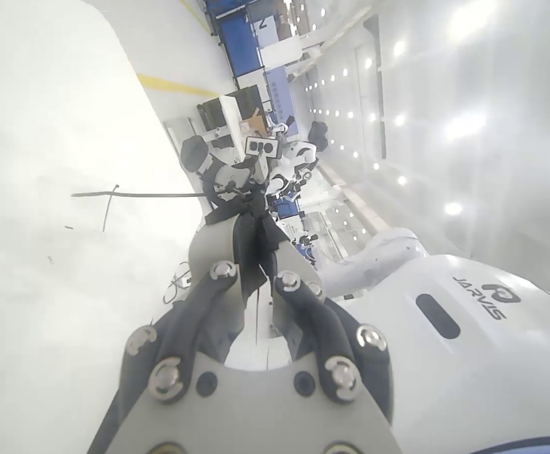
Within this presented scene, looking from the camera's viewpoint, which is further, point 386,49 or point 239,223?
point 386,49

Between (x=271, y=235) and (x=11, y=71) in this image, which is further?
(x=11, y=71)

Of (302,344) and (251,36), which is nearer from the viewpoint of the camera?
(302,344)

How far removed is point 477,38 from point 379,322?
15.799ft

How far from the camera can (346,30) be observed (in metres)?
5.451

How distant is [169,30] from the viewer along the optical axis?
2.649 m

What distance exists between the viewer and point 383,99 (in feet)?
16.832

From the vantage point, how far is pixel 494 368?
258 mm

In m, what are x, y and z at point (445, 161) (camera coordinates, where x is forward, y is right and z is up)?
(4.278, 3.063, 1.191)

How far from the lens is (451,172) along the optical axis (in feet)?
13.966

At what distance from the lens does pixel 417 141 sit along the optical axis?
4678mm

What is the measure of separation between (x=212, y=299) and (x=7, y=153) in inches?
15.26

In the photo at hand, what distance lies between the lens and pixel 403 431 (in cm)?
28.7

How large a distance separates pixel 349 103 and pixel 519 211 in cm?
430.7

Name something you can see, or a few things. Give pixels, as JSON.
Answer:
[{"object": "loose tie", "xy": [108, 210]}]

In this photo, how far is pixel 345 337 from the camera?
0.072 m

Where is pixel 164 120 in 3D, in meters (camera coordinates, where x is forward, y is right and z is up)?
(2.002, -1.027, 0.977)

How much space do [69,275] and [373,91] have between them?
21.403ft
